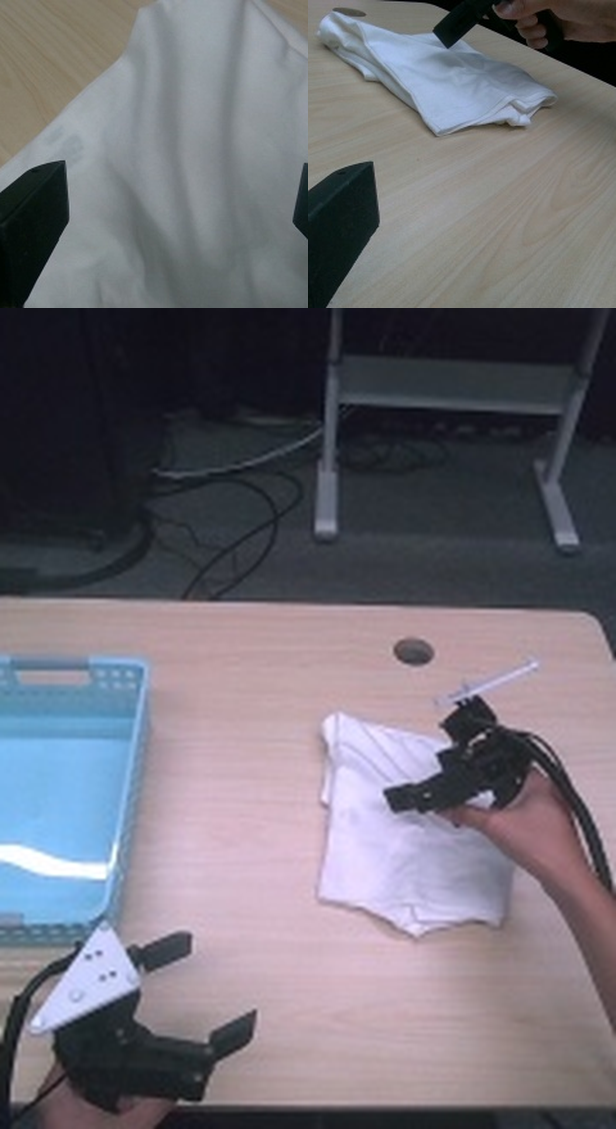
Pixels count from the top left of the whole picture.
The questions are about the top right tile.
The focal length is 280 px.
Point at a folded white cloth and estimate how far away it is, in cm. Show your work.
Pixel: (455, 84)
Edge pixels: (318, 26), (528, 125)
Size in pixels = √((528 - 318)² + (125 - 26)²) = 232 px
Physical size ≈ 25.2 cm
Depth = focal length · physical size / size in pixels = 280 · 25.2 / 232 = 30.4 cm
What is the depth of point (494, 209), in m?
0.186
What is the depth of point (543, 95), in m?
0.306
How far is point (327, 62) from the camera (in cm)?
29.6
